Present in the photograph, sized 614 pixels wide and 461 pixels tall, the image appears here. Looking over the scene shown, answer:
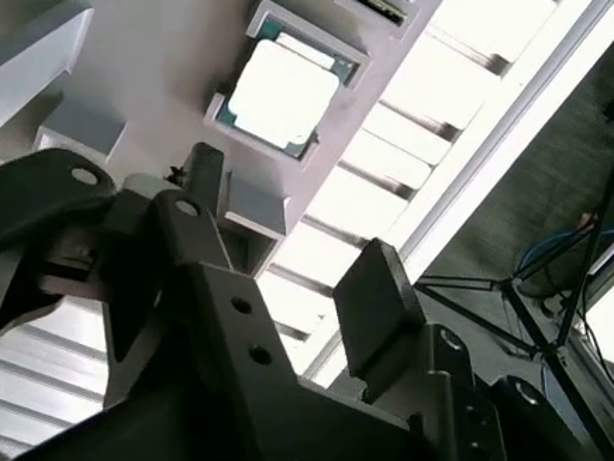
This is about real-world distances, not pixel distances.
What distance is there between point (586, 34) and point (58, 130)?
0.26 metres

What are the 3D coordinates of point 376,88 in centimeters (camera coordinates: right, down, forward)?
(3.4, -7.0, 28.4)

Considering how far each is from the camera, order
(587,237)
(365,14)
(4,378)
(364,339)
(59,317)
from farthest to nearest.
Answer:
(587,237)
(4,378)
(59,317)
(365,14)
(364,339)

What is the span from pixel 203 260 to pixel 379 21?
0.18 metres

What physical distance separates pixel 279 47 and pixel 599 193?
4.133 feet

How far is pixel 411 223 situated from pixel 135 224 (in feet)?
0.82

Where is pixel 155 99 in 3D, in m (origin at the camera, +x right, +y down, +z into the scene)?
(-0.076, -0.066, 0.277)

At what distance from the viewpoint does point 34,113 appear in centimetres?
27.6

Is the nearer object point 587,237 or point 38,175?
point 38,175

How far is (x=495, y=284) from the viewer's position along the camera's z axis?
1290mm

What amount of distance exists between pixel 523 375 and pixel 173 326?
1694mm

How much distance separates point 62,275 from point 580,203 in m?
1.41

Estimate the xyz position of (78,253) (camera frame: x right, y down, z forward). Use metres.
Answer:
(-0.042, 0.004, 0.098)

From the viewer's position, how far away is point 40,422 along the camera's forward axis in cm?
39.9

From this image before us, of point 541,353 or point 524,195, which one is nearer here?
point 541,353

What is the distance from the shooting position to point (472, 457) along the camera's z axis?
0.268 feet

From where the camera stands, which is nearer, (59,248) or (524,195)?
(59,248)

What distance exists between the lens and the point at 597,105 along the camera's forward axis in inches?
47.75

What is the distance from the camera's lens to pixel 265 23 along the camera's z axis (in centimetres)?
25.2

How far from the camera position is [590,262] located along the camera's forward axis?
1152mm

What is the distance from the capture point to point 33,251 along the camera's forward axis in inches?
3.62

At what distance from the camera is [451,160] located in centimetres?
31.6

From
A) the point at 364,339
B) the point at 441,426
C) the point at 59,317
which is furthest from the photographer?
the point at 59,317
